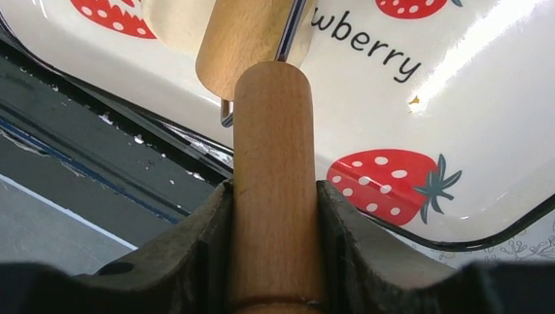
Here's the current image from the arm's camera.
What's the range from the camera to point <186, 205>?

approx. 34.1 centimetres

Quick one: depth of point <407, 154>?

approx. 27.1 centimetres

If I'm looking through this camera, how far away is point <343, 272>?

approx. 9.6 centimetres

Need depth of point <57, 232> from the camera.

approx. 39.5 centimetres

